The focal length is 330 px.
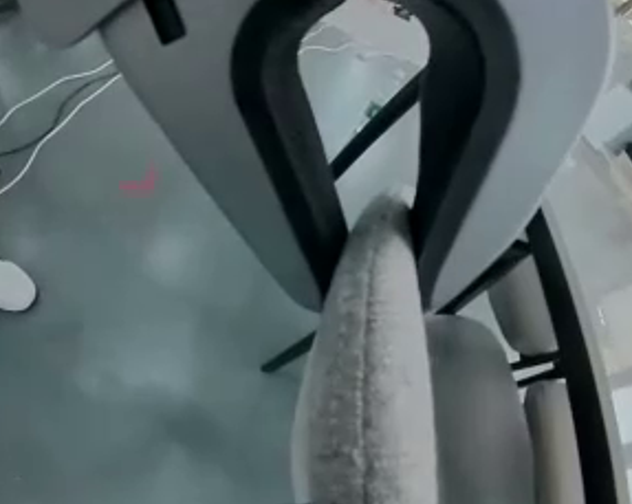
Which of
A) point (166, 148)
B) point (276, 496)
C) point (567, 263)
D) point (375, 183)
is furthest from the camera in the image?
point (375, 183)

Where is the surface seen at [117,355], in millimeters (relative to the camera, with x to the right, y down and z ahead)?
(-485, 224, 731)

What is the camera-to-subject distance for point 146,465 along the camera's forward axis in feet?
2.023

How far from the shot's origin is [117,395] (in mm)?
681

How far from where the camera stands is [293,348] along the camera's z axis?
2.294ft

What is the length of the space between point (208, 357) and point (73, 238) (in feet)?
1.660

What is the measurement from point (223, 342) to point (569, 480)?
857mm

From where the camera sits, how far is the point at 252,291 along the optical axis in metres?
0.946

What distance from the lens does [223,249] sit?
98.7 cm

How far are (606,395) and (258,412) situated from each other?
0.762 meters

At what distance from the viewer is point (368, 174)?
1.471 meters

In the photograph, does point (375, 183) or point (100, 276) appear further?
point (375, 183)

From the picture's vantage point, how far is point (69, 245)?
84.2cm

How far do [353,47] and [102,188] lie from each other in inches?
74.48

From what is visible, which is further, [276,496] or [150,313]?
[150,313]

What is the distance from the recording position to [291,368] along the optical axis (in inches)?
33.55

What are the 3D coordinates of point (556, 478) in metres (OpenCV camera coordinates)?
(0.441, 0.400, 0.415)

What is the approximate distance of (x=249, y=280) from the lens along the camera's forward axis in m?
0.962

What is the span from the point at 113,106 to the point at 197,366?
100.3cm

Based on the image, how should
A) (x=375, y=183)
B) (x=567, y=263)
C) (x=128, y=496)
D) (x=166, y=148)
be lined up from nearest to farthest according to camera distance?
(x=567, y=263), (x=128, y=496), (x=166, y=148), (x=375, y=183)

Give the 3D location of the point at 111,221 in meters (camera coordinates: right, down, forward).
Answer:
(-0.582, -0.108, 0.919)

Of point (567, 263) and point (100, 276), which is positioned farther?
point (100, 276)

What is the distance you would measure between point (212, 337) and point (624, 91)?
417.6 cm
